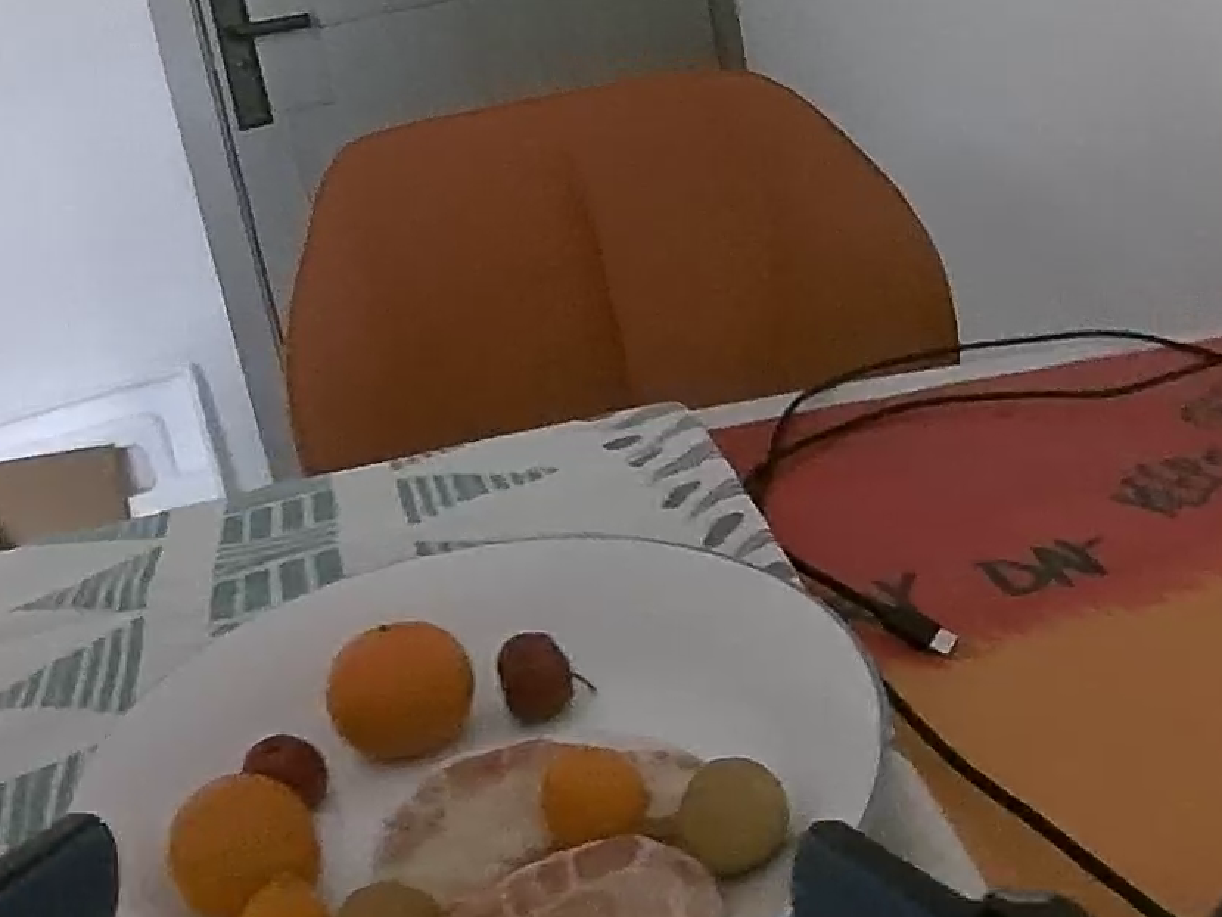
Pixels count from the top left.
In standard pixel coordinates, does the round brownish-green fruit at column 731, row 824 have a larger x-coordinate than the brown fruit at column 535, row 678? yes
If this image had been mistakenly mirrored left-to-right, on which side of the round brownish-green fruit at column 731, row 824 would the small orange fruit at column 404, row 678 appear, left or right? right
